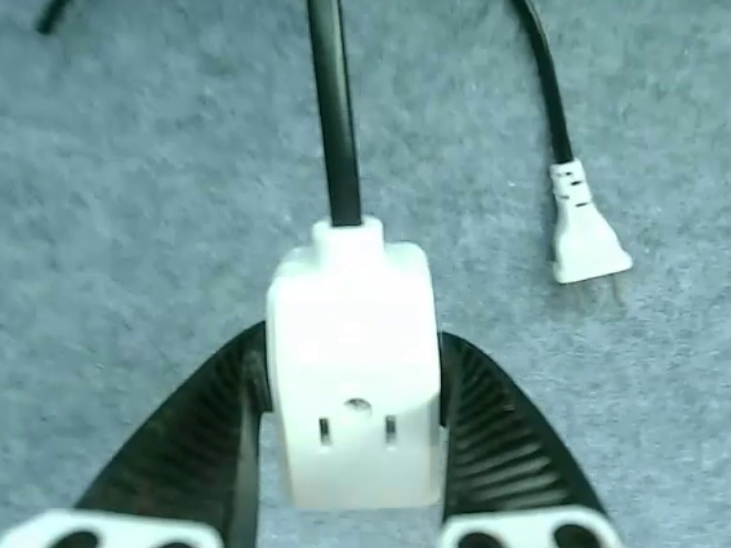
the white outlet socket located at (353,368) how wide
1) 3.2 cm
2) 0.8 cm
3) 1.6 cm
1)
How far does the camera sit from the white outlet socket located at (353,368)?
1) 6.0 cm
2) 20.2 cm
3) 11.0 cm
3)
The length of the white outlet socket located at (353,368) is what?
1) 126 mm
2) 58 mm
2)
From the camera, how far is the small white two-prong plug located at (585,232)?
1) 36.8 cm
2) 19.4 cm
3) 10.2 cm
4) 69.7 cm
2)
